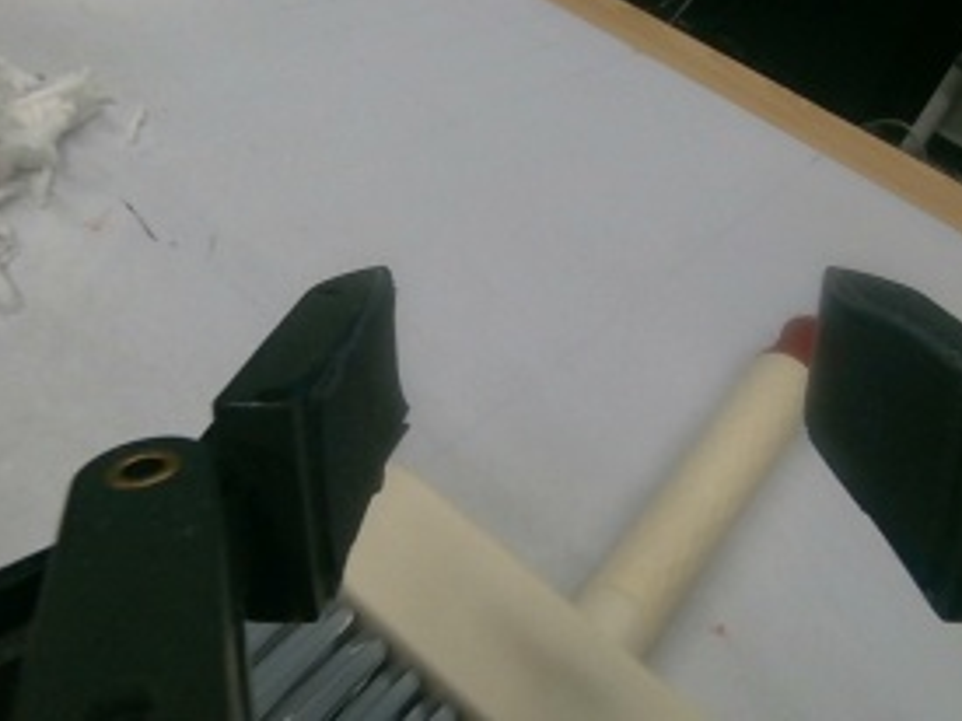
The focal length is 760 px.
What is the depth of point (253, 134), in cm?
29.5
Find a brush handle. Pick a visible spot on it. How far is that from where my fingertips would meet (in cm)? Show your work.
Where the fingertips would meet: pixel (604, 359), depth ~ 11.2 cm
Brush handle: pixel (631, 596), depth ~ 18.7 cm
Ahead = object depth - fingertip depth = 18.7 - 11.2 = 7.5 cm
Right of the fingertips ~ 1.3 cm
Down from the fingertips ~ 6.4 cm
Straight-line distance = sqrt(ahead**2 + right**2 + down**2) = sqrt(7.5**2 + 1.3**2 + 6.4**2) = 9.9 cm
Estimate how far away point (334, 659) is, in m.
0.153
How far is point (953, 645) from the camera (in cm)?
20.4
